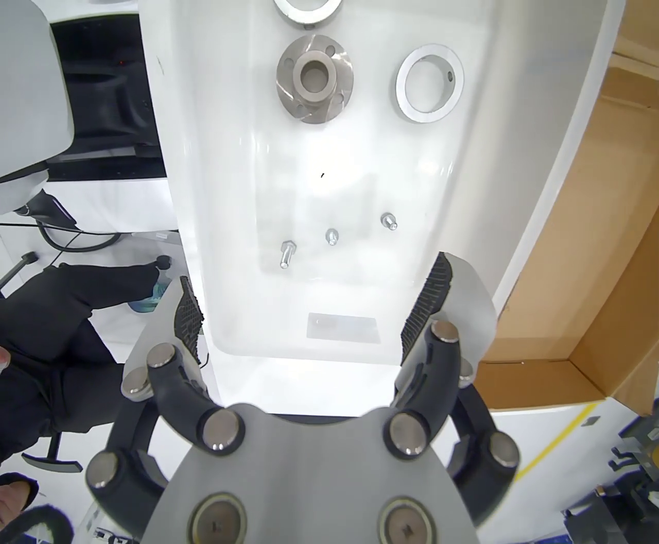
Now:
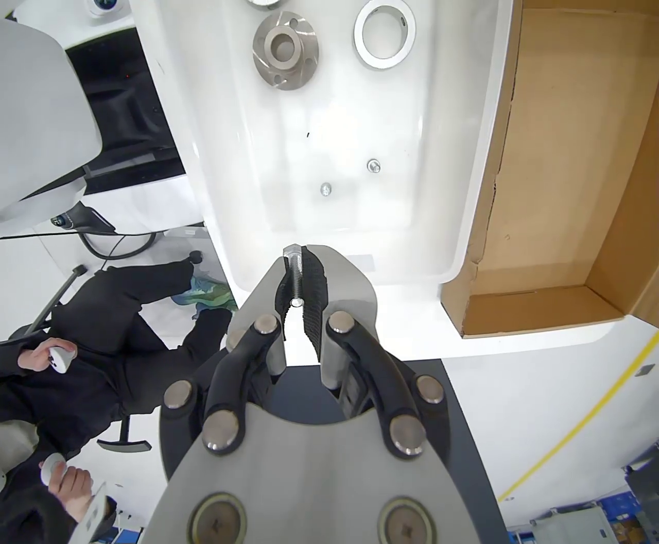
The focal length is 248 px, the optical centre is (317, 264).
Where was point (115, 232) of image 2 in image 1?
[76, 226]
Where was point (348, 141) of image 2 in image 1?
[365, 190]
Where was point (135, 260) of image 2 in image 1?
[94, 257]
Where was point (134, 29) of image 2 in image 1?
[136, 15]
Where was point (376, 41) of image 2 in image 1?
[416, 92]
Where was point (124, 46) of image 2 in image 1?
[123, 31]
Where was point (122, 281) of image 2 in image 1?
[74, 282]
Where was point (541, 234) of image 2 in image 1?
[540, 309]
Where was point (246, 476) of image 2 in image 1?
on the gripper
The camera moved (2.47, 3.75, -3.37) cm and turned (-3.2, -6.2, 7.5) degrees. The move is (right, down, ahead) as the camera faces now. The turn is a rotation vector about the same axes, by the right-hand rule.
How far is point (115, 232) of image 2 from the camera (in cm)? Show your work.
Same point in image 1: (76, 226)
Lens distortion: too large to triangulate
Depth ≈ 68.4 cm
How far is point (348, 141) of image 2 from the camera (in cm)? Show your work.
Same point in image 1: (365, 190)
Lens distortion: small
Corrected for the turn = (365, 190) rotated by (3.2, 6.2, -7.5) degrees = (383, 165)
Shift in x = 383 - 348 = 35 px
Pixels from centre = 383 - 317 = 66 px
Depth = (focal length × move right - pixels from centre × move ahead) / shift = (248 × 2.47 - 66 × (-3.37)) / 35 = (612.56 - (-222.42)) / 35 = 834.98 / 35 = 23.9 cm
